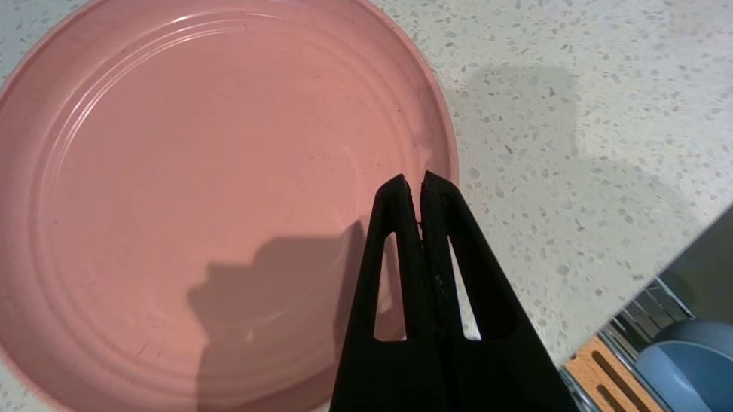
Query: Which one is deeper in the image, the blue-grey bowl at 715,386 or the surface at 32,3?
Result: blue-grey bowl at 715,386
